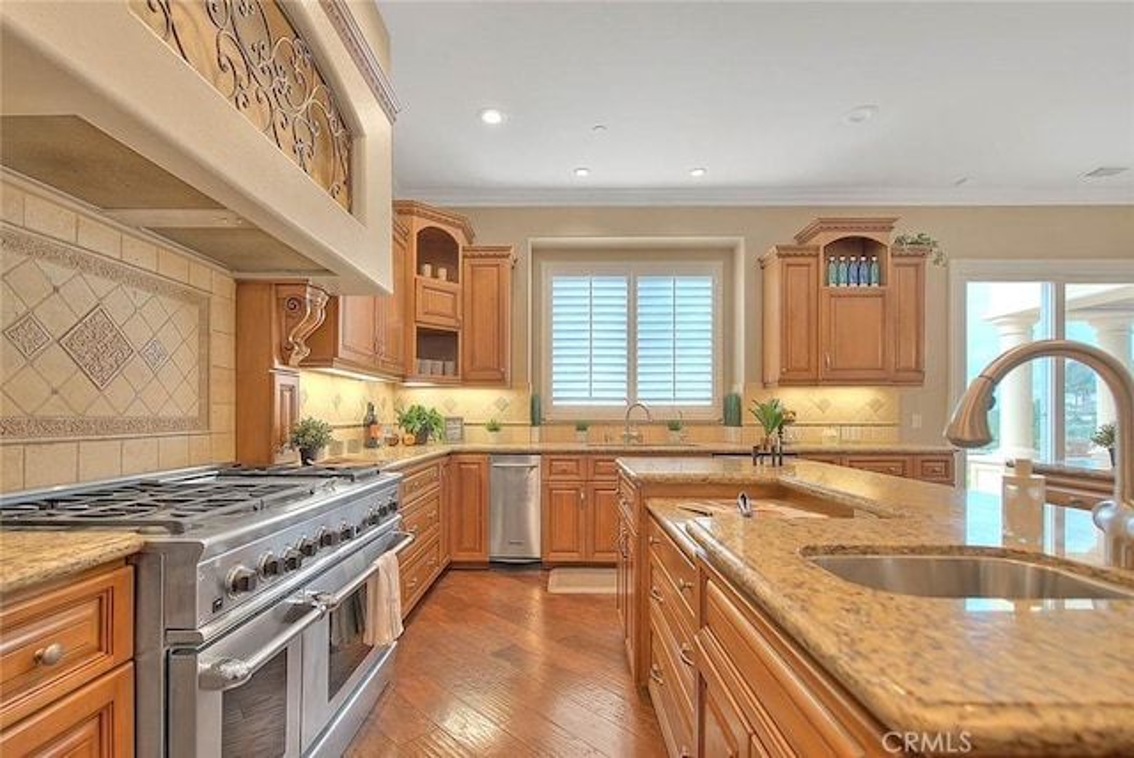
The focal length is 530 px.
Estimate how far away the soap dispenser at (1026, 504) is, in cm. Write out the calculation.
Edges: (1025, 457), (1021, 546)
Real size ~ 19.0 cm
Size in pixels = sqrt((1025 - 1021)**2 + (546 - 457)**2) = 89 px
Depth = focal length * real size / size in pixels = 530 * 19.0 / 89 = 113.1 cm
